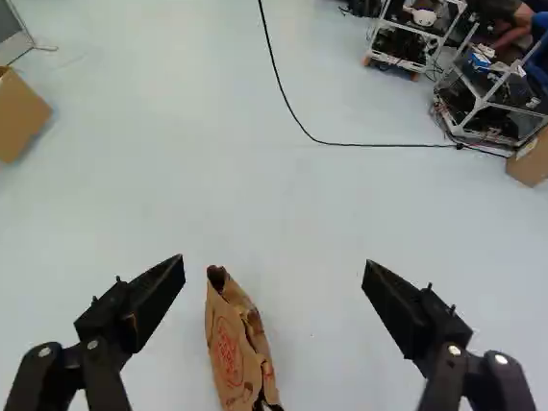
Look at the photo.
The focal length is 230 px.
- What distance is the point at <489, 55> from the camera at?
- 1.77 m
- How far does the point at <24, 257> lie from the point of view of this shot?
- 0.90 m
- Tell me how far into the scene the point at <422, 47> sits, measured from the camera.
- 2.07 m
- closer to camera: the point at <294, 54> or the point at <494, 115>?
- The point at <494, 115>
